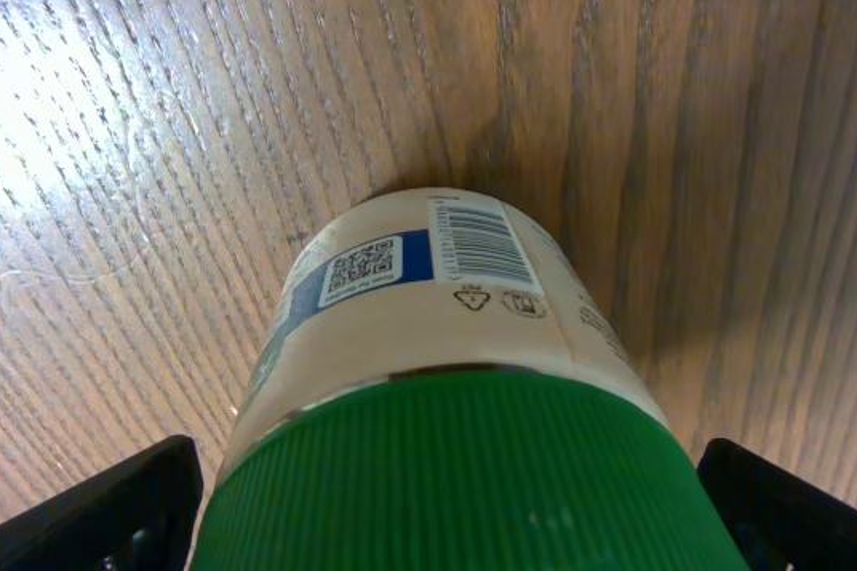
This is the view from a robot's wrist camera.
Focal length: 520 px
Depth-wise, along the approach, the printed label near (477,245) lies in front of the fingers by 0.012 m.
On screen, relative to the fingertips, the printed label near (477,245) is higher.
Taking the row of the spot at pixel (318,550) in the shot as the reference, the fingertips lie above it.
